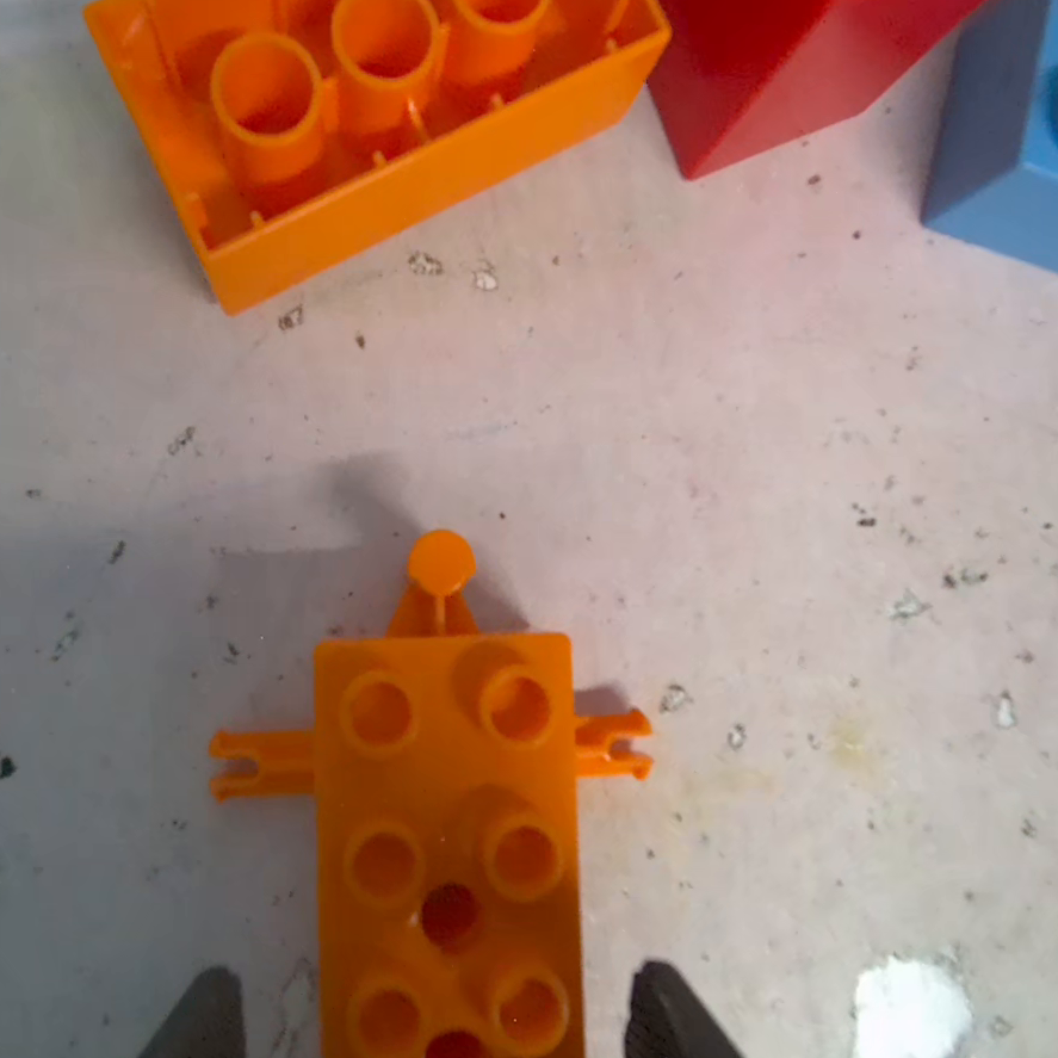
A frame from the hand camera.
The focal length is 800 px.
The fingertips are 16 mm off the tabletop.
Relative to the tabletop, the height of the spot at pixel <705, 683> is 0 mm.
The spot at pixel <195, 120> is 15 mm above the tabletop.
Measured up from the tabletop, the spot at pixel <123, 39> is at 20 mm.
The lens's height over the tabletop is 114 mm.
